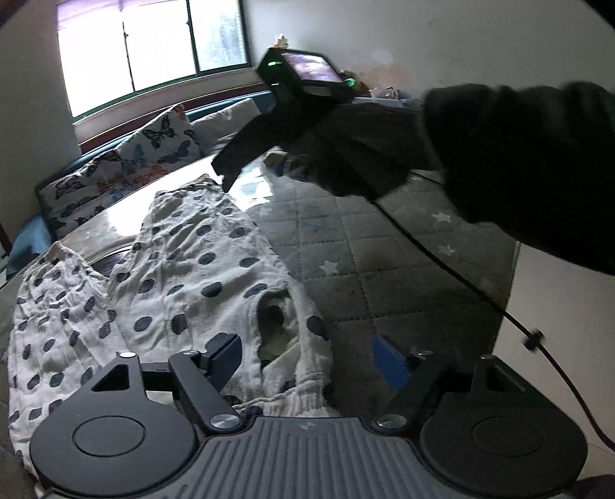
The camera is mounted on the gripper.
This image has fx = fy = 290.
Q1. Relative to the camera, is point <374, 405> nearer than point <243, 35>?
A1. Yes

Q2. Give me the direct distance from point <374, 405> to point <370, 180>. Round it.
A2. 0.2 metres

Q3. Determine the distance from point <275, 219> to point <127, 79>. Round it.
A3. I'd say 2.8 metres.

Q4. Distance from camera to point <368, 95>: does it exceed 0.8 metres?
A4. Yes

